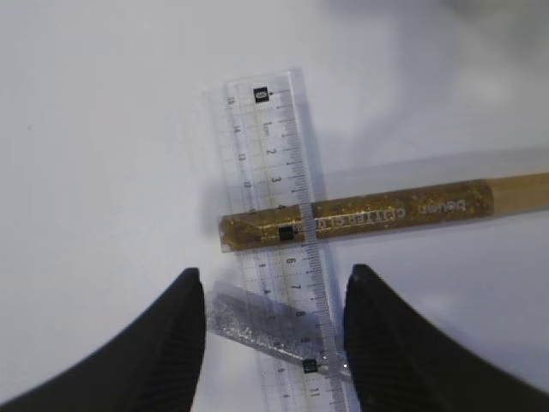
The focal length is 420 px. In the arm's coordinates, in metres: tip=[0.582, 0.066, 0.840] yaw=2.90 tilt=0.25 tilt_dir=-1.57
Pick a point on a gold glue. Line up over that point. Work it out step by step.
Gold glue: at (360, 215)
Going straight down, the gripper lands at: (275, 243)
Offset right in the picture: about 0.031 m
Offset up in the picture: about 0.010 m
Picture right, in the arm's axes = (cos(yaw), sin(yaw)) = (cos(2.90), sin(2.90)) = (-0.971, 0.239)
Picture up, in the arm's axes = (-sin(yaw), cos(yaw)) = (-0.239, -0.971)
Move = offset right * picture right + offset up * picture up = 0.031 * (-0.971, 0.239) + 0.010 * (-0.239, -0.971) = (-0.032, -0.002) m
New position = tip + move = (0.582, 0.066) + (-0.032, -0.002) = (0.550, 0.064) m
Length of the move = sqrt((-0.032)^2 + (-0.002)^2) = 0.032 m
Lined up to begin with (within 0.02 m)? 0.032 >= 0.02, so no
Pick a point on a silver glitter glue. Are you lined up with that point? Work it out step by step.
Silver glitter glue: at (262, 322)
Going straight down, the gripper lands at: (275, 243)
Offset right in the picture: about -0.005 m
Offset up in the picture: about -0.031 m
Picture right, in the arm's axes = (cos(yaw), sin(yaw)) = (cos(2.90), sin(2.90)) = (-0.971, 0.239)
Picture up, in the arm's axes = (-sin(yaw), cos(yaw)) = (-0.239, -0.971)
Move = offset right * picture right + offset up * picture up = -0.005 * (-0.971, 0.239) + (-0.031) * (-0.239, -0.971) = (0.012, 0.029) m
New position = tip + move = (0.582, 0.066) + (0.012, 0.029) = (0.594, 0.095) m
Length of the move = sqrt(0.012^2 + 0.029^2) = 0.031 m
Lined up (within 0.02 m)? 0.031 >= 0.02, so no
